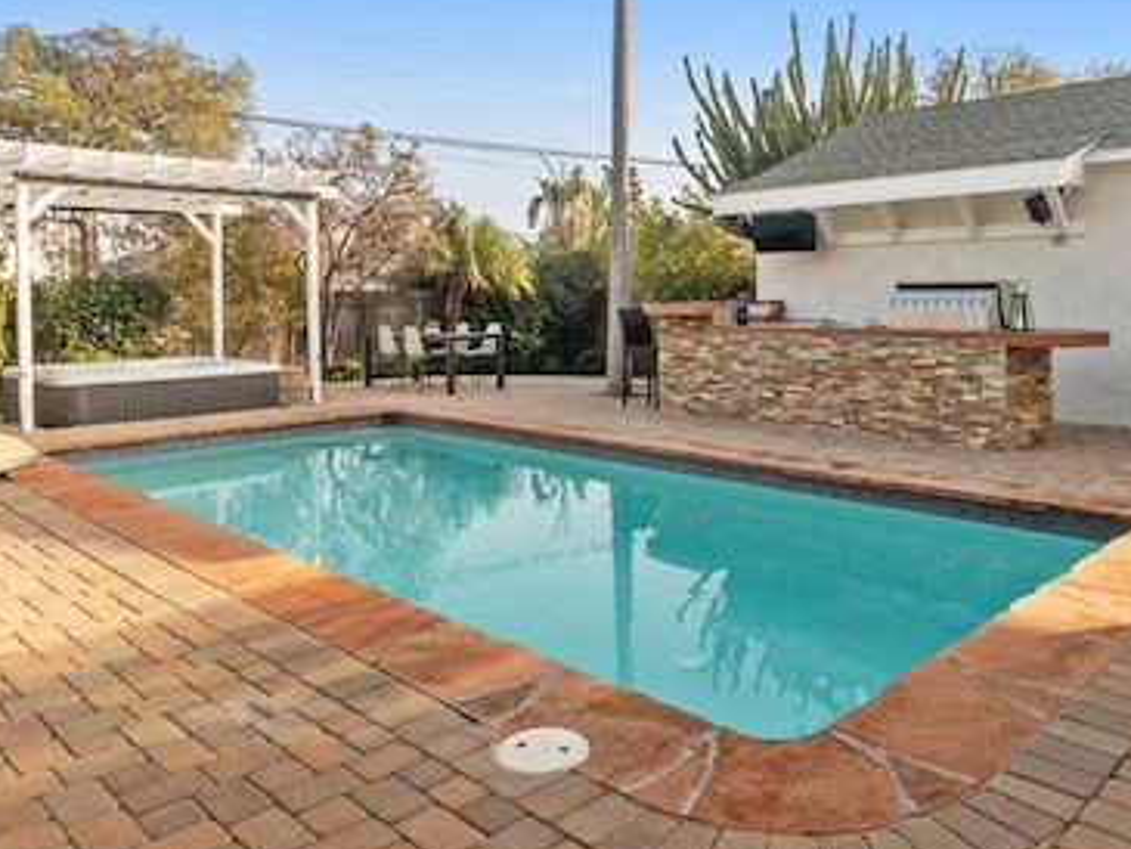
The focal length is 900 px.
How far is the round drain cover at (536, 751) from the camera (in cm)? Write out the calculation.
Endpoints: (492, 756), (591, 747)
Real size ≈ 29.6 cm
Size in pixels = √((591 − 492)² + (756 − 747)²) = 99 px
Distance = focal length × real size / size in pixels = 900 × 29.6 / 99 = 269.1 cm
